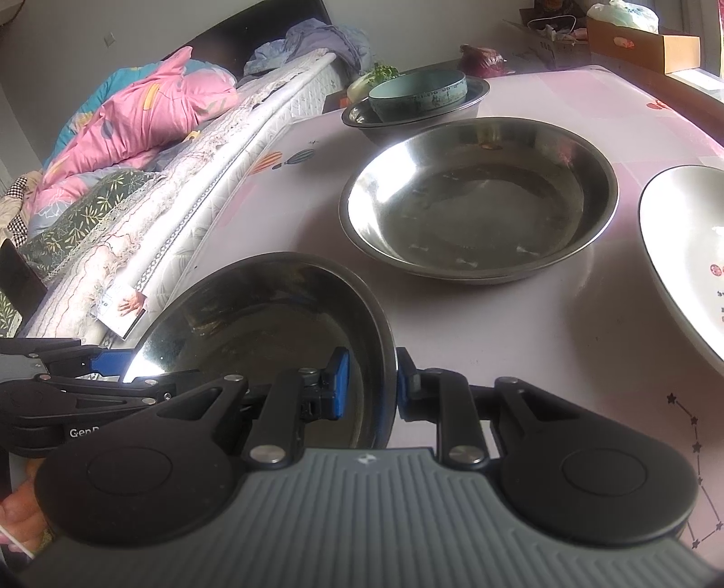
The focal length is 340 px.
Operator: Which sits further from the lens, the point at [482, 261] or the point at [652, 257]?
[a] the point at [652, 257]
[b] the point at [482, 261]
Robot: b
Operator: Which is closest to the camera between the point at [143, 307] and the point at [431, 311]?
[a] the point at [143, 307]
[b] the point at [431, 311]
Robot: b
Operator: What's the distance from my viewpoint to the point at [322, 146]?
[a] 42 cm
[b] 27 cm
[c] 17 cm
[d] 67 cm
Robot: a
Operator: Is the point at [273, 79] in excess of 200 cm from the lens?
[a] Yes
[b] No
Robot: b
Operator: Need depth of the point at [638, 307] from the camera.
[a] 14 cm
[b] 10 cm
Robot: a
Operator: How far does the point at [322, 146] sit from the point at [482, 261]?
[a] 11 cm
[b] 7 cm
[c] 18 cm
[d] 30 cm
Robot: d
